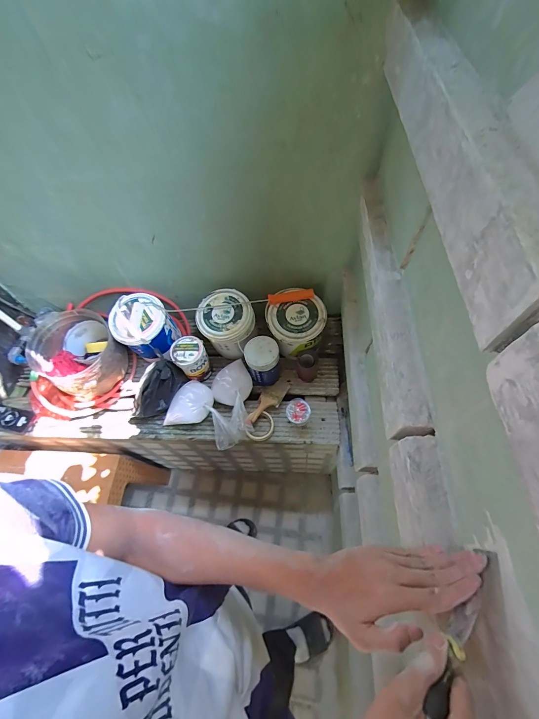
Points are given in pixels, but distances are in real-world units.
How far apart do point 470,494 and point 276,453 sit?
0.825 meters

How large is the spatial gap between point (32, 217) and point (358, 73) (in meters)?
0.935

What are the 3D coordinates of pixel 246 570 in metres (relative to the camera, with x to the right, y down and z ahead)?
(-0.027, 0.250, 0.368)

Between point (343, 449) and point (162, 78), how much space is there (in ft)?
3.334

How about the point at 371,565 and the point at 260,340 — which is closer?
the point at 371,565

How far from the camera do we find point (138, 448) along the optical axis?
113.2 centimetres

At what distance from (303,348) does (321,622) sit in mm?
1035

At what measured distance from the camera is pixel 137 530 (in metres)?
0.364

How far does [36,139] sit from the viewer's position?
0.677 meters

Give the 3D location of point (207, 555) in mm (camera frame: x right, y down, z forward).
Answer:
(-75, 235, 371)

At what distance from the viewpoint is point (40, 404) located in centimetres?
106.2

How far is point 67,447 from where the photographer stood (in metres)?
1.096

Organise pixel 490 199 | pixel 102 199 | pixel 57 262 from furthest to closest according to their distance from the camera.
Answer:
pixel 57 262
pixel 102 199
pixel 490 199

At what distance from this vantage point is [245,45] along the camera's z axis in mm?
561

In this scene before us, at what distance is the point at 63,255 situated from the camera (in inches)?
38.89

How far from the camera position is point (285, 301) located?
0.978 m

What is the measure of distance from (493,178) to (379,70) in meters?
0.449

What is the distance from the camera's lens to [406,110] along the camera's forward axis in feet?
1.360

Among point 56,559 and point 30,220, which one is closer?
point 56,559

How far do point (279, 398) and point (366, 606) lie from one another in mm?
720

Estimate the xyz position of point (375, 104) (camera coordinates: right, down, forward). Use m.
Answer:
(0.192, -0.462, 0.561)

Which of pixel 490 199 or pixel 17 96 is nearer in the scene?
pixel 490 199

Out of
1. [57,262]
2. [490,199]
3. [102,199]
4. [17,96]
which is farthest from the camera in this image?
[57,262]
